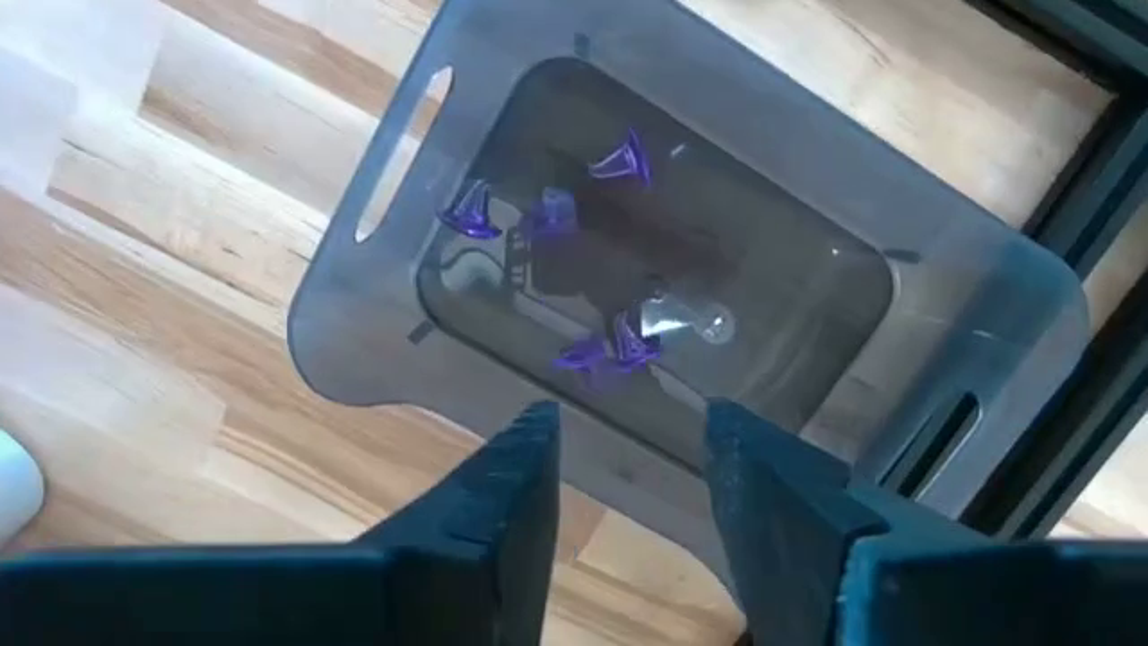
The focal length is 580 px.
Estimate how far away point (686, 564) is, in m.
0.270
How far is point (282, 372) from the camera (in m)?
0.249
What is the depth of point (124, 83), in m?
0.223
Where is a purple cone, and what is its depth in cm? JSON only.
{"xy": [469, 216], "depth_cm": 23.3}
